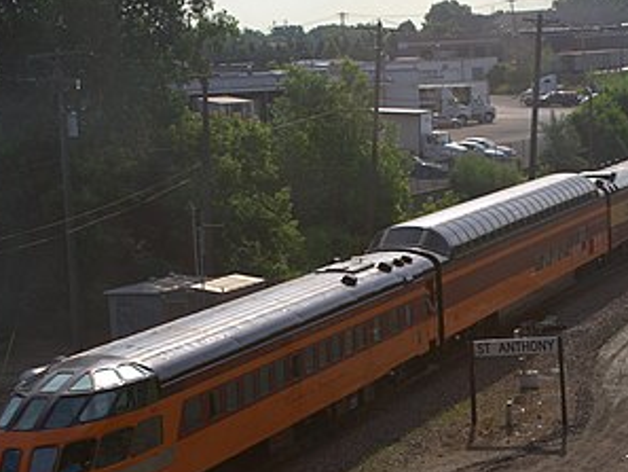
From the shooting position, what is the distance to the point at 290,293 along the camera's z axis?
25.8m

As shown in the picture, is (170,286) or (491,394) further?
(170,286)

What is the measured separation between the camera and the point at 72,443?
1932 cm

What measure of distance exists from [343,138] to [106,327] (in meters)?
13.0

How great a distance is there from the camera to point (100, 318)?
38540mm

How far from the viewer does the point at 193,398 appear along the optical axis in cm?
2136

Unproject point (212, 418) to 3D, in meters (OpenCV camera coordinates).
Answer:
(-1.55, 2.79, 21.86)

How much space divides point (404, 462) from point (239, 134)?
20.2m

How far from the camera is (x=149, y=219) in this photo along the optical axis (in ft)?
132

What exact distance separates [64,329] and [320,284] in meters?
14.0

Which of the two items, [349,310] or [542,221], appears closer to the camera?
[349,310]

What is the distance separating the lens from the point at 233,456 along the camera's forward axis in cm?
2262

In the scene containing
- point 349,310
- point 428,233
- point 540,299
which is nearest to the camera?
point 349,310

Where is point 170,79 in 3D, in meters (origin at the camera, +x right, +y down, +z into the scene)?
(-4.20, -4.59, 42.18)

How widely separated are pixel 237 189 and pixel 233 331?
1932cm

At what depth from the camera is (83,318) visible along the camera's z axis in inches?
1513

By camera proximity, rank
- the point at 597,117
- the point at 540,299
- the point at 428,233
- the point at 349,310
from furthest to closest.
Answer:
1. the point at 597,117
2. the point at 540,299
3. the point at 428,233
4. the point at 349,310

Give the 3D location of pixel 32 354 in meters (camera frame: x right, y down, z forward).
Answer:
(-7.12, 3.02, 36.60)

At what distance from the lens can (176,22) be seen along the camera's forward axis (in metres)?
42.5

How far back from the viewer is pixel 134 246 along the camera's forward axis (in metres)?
38.8

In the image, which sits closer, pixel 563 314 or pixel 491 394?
pixel 491 394

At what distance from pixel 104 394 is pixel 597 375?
43.4 ft

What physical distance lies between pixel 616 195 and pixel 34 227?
660 inches
